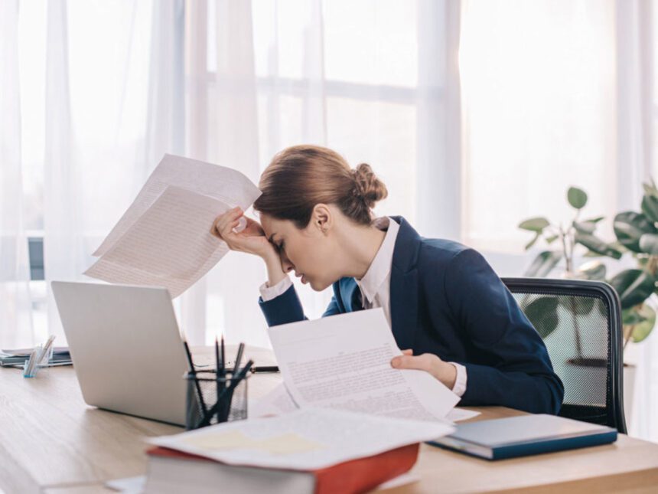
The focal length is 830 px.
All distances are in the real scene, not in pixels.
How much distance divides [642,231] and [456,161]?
2.55 ft

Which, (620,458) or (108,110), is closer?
(620,458)

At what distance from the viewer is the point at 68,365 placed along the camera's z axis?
5.15 feet

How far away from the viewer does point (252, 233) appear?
1.60 m

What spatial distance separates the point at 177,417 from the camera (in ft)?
3.35

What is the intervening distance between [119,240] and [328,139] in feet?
5.99

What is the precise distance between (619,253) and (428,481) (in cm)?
220

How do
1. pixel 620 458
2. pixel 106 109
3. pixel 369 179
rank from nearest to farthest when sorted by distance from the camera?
1. pixel 620 458
2. pixel 369 179
3. pixel 106 109

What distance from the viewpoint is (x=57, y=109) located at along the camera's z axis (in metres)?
2.57

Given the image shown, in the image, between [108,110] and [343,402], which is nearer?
[343,402]

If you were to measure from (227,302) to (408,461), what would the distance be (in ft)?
6.91

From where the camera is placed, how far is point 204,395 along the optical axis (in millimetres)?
883

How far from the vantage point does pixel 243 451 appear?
2.18 ft

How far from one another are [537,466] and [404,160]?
2.40 m

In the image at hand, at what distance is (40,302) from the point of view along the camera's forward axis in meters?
2.59

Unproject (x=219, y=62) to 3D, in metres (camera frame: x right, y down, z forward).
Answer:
(-0.37, -0.62, 2.80)

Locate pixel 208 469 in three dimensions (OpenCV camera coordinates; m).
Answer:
(-0.10, 0.18, 0.66)

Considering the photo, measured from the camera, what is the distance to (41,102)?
2574mm

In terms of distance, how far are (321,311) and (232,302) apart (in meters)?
0.34

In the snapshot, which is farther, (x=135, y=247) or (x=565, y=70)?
(x=565, y=70)

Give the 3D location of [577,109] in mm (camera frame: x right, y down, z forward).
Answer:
(1021, -563, 3428)

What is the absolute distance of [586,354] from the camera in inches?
58.1

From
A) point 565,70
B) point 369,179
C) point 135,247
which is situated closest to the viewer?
point 135,247
